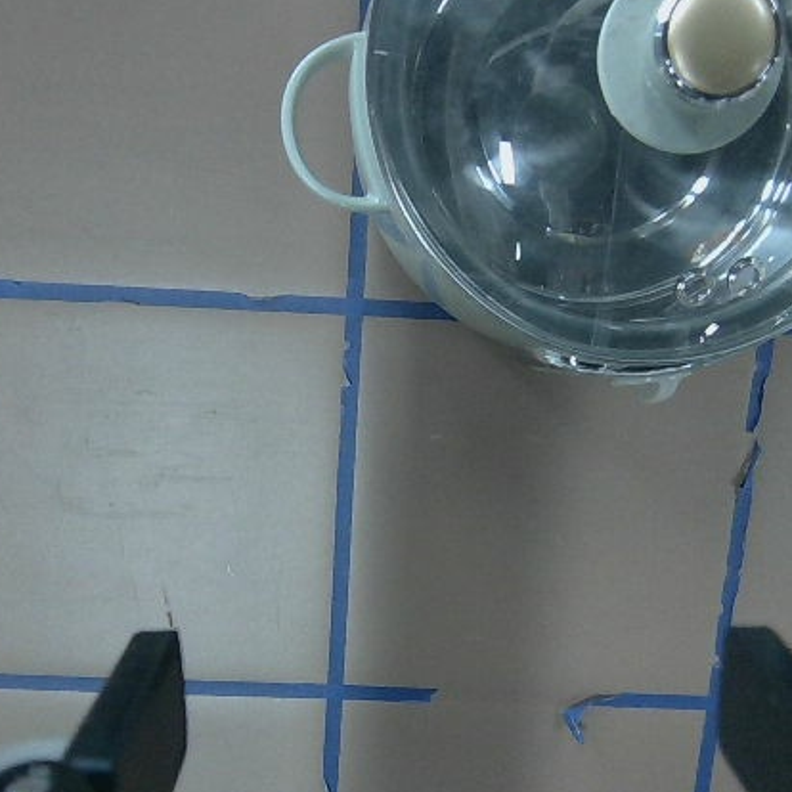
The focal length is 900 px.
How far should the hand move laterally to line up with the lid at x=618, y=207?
99 mm to the right
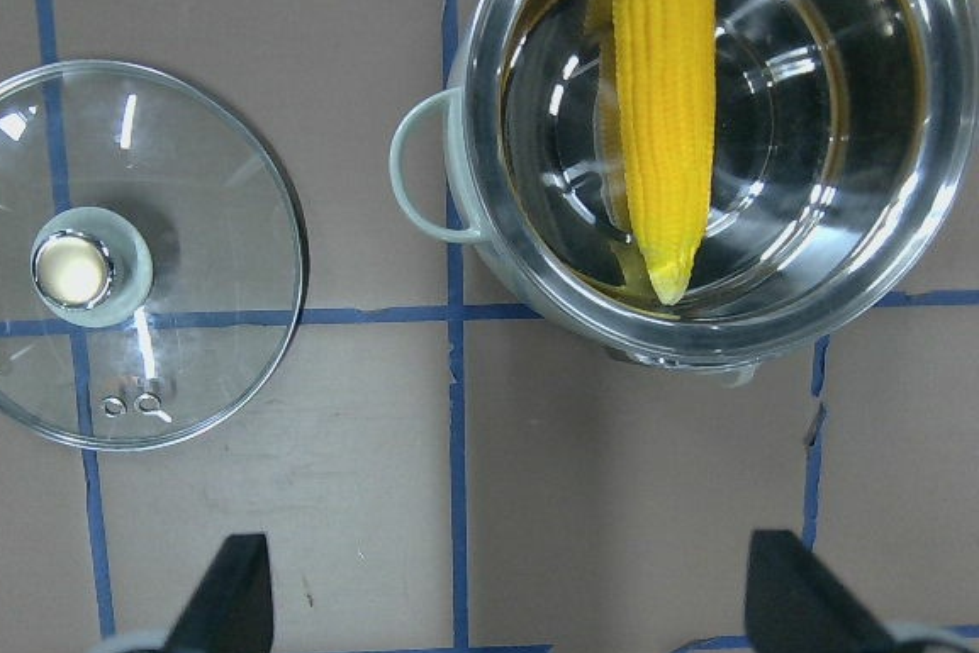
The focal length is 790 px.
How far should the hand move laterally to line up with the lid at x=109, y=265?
206 mm to the left
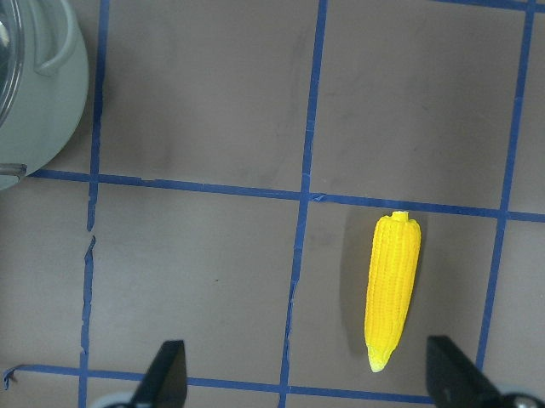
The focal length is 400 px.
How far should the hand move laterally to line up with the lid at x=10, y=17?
222 mm to the left
